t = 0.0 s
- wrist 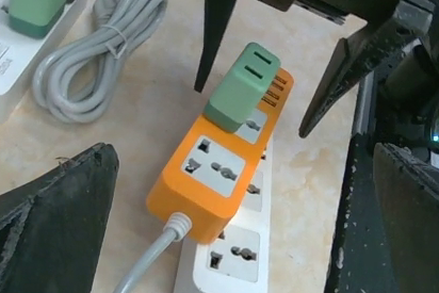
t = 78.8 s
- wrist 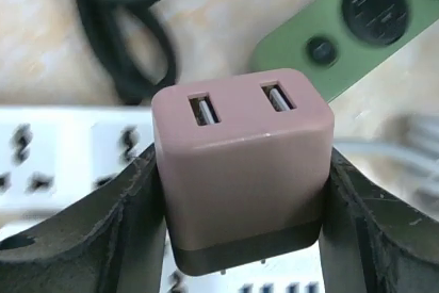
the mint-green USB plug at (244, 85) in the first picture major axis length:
6 centimetres
